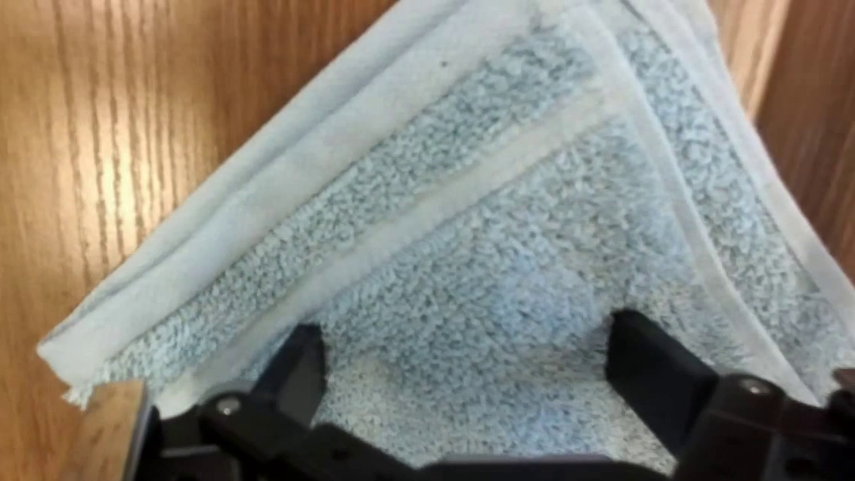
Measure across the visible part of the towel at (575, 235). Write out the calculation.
Real size: about 17.1 cm
Opposite edges: (151, 235), (815, 235)
Size in pixels = 815 - 151 = 664 px
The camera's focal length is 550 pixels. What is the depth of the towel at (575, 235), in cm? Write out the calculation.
Depth = focal length * real size / size in pixels = 550 * 17.1 / 664 = 14.2 cm
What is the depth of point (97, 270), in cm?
15.0
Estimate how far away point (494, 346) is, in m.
0.151
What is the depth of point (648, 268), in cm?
14.4
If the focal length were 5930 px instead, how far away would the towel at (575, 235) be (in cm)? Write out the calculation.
Depth = focal length * real size / size in pixels = 5930 * 17.1 / 664 = 152.7 cm
